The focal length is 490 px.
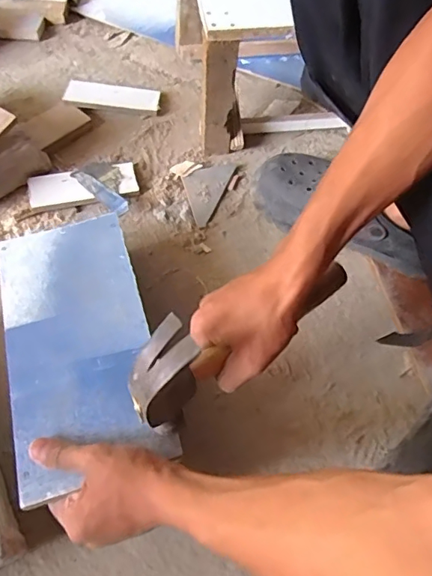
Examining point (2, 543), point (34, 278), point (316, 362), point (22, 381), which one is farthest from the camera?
point (316, 362)

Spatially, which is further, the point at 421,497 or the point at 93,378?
the point at 93,378

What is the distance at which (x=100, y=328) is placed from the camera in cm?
49.2

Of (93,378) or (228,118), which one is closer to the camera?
(93,378)

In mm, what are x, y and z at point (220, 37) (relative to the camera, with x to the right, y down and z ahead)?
(5, -292, 539)

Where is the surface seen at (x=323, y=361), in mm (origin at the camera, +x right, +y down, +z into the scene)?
(123, 81, 576)

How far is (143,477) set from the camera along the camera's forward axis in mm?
396

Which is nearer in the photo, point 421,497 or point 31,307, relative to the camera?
point 421,497

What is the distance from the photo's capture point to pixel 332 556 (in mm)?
257

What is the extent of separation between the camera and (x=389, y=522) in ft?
0.799

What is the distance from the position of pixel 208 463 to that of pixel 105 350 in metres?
0.154

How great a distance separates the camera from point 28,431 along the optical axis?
0.445 meters

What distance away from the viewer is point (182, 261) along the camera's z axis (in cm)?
63.2

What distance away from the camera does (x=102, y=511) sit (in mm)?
398

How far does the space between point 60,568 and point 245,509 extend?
0.244 m

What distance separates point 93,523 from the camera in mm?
400

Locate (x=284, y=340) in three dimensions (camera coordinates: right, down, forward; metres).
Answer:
(0.053, 0.038, 0.385)

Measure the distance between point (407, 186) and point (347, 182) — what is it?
0.048 meters

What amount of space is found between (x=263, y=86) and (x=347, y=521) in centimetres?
71.6

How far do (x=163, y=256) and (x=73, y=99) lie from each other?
31.1 centimetres

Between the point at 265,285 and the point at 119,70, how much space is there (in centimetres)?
60.7

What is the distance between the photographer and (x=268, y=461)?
1.704 ft

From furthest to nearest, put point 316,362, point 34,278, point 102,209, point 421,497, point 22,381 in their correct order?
point 102,209 > point 316,362 > point 34,278 > point 22,381 > point 421,497
